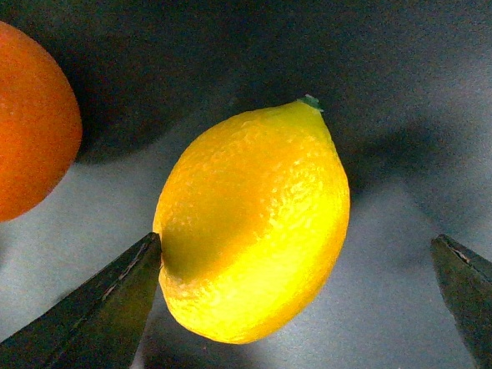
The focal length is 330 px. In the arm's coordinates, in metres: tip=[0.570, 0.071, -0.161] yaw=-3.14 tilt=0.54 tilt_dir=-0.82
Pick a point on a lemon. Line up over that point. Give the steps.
Lemon: pixel (254, 218)
Spot straight below the gripper: (293, 247)
Error right in the image ≈ -0.006 m
Error up in the image ≈ 0.012 m
Image right, in the arm's axes = (cos(yaw), sin(yaw)) = (cos(-3.14), sin(-3.14)) = (-1.000, -0.002)
Image up, in the arm's axes = (-sin(yaw), cos(yaw)) = (0.002, -1.000)
Move = error right · image right + error up · image up = -0.006 · (-1.000, -0.002) + 0.012 · (0.002, -1.000) = (0.006, -0.012) m
New position = tip + move = (0.570, 0.071) + (0.006, -0.012) = (0.576, 0.059) m
Length of the move = √(0.006² + (-0.012)²) = 0.013 m
Lined up already (within 0.02 m)? 0.013 < 0.02, so yes
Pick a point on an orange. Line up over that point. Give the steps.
Orange: pixel (33, 118)
Spot straight below the gripper: (293, 247)
Error right in the image ≈ -0.107 m
Error up in the image ≈ 0.038 m
Image right, in the arm's axes = (cos(yaw), sin(yaw)) = (cos(-3.14), sin(-3.14)) = (-1.000, -0.002)
Image up, in the arm's axes = (-sin(yaw), cos(yaw)) = (0.002, -1.000)
Move = error right · image right + error up · image up = -0.107 · (-1.000, -0.002) + 0.038 · (0.002, -1.000) = (0.107, -0.038) m
New position = tip + move = (0.570, 0.071) + (0.107, -0.038) = (0.677, 0.033) m
Length of the move = √(0.107² + (-0.038)²) = 0.114 m
Lined up already (within 0.02 m)? 0.114 ≥ 0.02, so no
